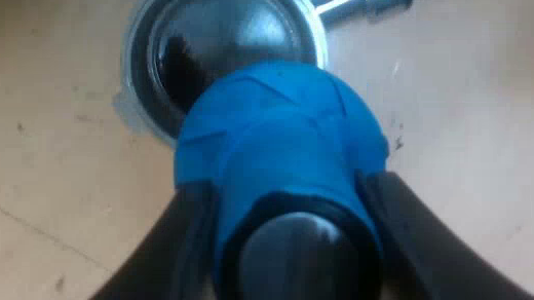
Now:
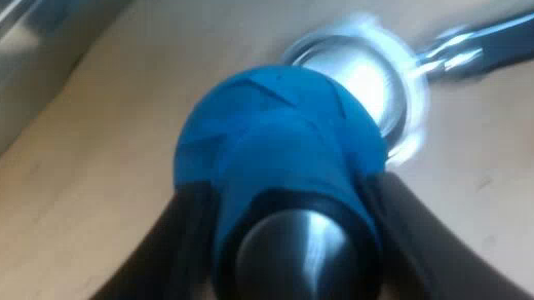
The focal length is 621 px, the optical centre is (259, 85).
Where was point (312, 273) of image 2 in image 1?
moved
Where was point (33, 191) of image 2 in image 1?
out of view
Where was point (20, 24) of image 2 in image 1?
out of view
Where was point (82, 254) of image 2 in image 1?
out of view
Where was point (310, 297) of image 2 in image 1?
moved
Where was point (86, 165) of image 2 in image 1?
out of view
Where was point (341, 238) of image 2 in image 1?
moved
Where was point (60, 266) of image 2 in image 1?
out of view
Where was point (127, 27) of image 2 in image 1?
out of view
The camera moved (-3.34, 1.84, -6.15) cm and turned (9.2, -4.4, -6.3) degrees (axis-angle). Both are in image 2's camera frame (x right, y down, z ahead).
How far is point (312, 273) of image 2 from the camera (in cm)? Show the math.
Same point in image 1: it moved, so can't triangulate
Estimated depth ≈ 8.6 cm
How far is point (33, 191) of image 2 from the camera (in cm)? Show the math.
Same point in image 1: out of view, so can't triangulate
Estimated depth ≈ 26.8 cm
